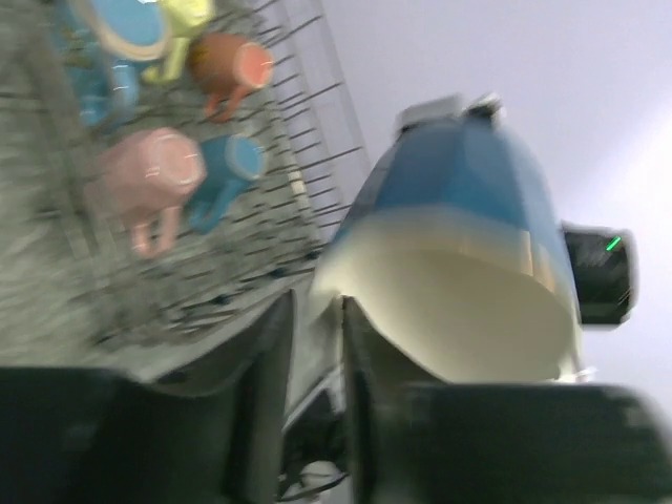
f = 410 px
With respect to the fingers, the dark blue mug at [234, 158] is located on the left.
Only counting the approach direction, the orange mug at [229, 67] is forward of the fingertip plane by 41.2 cm.
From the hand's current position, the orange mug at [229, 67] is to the left.
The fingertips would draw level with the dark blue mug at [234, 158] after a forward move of 29.9 cm.
